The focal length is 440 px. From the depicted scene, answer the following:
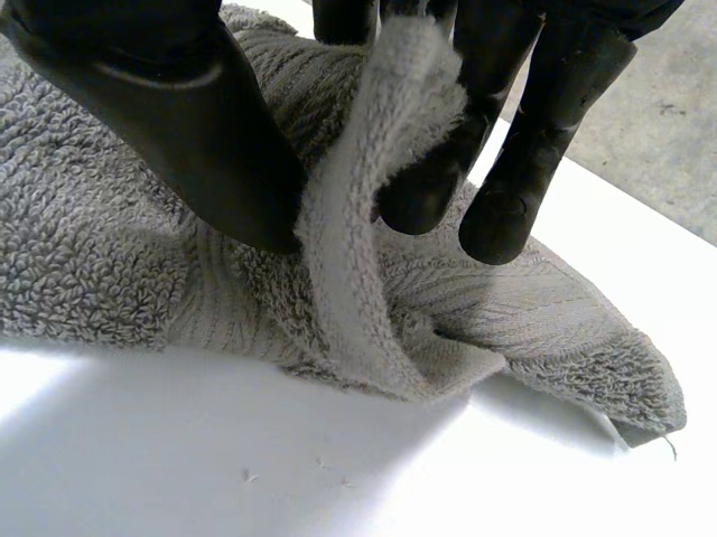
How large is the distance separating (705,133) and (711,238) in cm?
13.9

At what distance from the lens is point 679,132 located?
1.770 feet

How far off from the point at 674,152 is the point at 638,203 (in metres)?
0.072

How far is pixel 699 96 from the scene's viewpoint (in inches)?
20.39

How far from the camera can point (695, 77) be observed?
513 millimetres

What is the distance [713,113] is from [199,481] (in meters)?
0.657

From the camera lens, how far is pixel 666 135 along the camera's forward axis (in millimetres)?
547

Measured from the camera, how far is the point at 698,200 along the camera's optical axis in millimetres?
560

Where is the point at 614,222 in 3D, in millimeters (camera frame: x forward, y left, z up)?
(517, -307, 50)

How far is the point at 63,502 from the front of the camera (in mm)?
121

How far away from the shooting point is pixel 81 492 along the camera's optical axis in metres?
0.123

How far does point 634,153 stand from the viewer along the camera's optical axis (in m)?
0.568

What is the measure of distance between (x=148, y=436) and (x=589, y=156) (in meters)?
0.624

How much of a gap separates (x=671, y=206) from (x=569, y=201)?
186mm

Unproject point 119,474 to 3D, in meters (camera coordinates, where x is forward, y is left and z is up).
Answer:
(0.129, 0.069, -0.062)

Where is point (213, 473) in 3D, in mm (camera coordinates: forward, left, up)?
(136, 44, -65)

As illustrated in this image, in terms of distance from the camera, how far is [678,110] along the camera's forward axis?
531 millimetres
